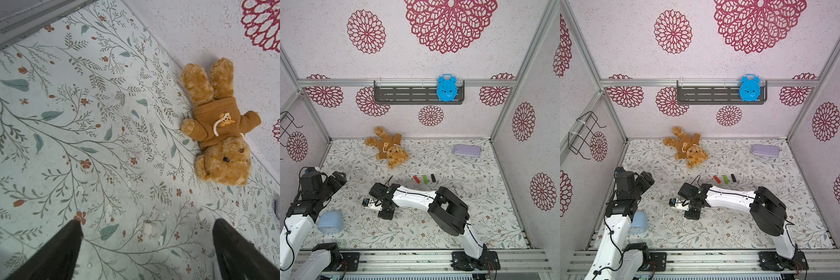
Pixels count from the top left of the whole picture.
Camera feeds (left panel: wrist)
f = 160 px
What lateral offset separates the bear @ column 219, row 125 from the gripper's fingertips?
A) 18 centimetres to the right
B) 18 centimetres to the left
A) 18 centimetres to the right
How deep is the bear @ column 219, row 125 relative to the fingertips, in the gripper's pointing direction?
A) 75 centimetres
B) 31 centimetres
C) 48 centimetres
D) 20 centimetres
B) 31 centimetres
